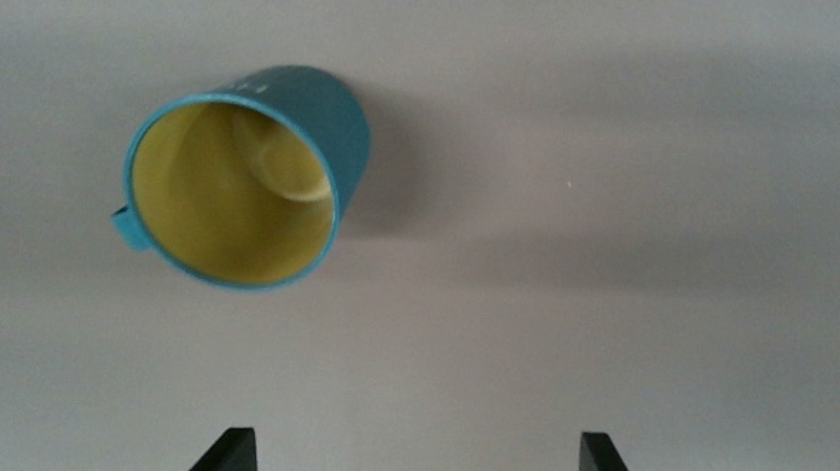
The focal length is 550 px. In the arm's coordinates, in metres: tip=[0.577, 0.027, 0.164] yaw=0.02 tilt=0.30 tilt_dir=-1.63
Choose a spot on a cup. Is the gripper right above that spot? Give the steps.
Cup: at (245, 170)
Spot straight below the gripper: (443, 226)
Error right in the picture ≈ -0.108 m
Error up in the picture ≈ 0.034 m
Picture right, in the arm's axes = (cos(yaw), sin(yaw)) = (cos(0.02), sin(0.02)) = (1.000, 0.020)
Picture up, in the arm's axes = (-sin(yaw), cos(yaw)) = (-0.020, 1.000)
Move = error right * picture right + error up * picture up = -0.108 * (1.000, 0.020) + 0.034 * (-0.020, 1.000) = (-0.109, 0.032) m
New position = tip + move = (0.577, 0.027) + (-0.109, 0.032) = (0.468, 0.059) m
Length of the move = sqrt((-0.109)^2 + 0.032^2) = 0.114 m
Lined up (within 0.02 m)? 0.114 >= 0.02, so no
